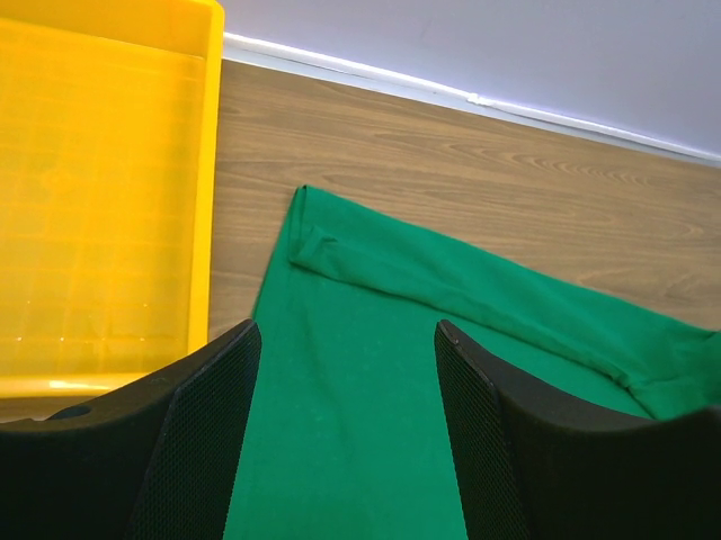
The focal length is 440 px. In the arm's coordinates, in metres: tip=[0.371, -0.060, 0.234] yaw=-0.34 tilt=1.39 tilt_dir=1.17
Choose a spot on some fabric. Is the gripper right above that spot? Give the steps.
Fabric: at (346, 460)
Going straight down, the gripper lands at: (262, 425)
Gap right in the image: about 0.067 m
Gap up in the image: about -0.022 m
Image right, in the arm's axes = (cos(yaw), sin(yaw)) = (cos(-0.34), sin(-0.34)) = (0.943, -0.333)
Image up, in the arm's axes = (-sin(yaw), cos(yaw)) = (0.333, 0.943)
Move = gap right * image right + gap up * image up = 0.067 * (0.943, -0.333) + (-0.022) * (0.333, 0.943) = (0.056, -0.043) m
Target = tip + move = (0.371, -0.060) + (0.056, -0.043) = (0.427, -0.103) m
Length of the move = sqrt(0.056^2 + (-0.043)^2) = 0.071 m
Lined up (within 0.02 m)? 0.071 >= 0.02, so no
